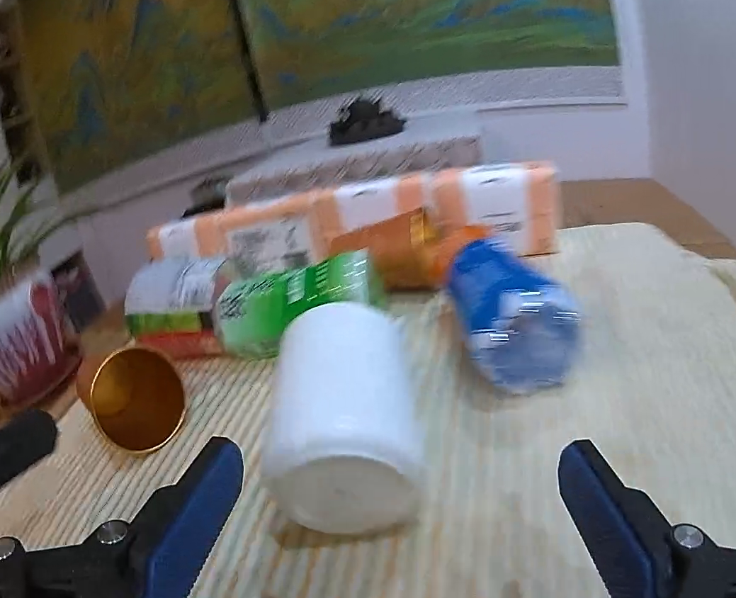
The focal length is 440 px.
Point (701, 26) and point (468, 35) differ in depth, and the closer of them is point (701, 26).
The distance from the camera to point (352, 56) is 160 centimeters.
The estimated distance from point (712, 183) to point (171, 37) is 227 centimeters.
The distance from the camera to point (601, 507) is 8 centimeters.
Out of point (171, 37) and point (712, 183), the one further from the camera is point (171, 37).
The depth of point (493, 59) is 149 centimeters.
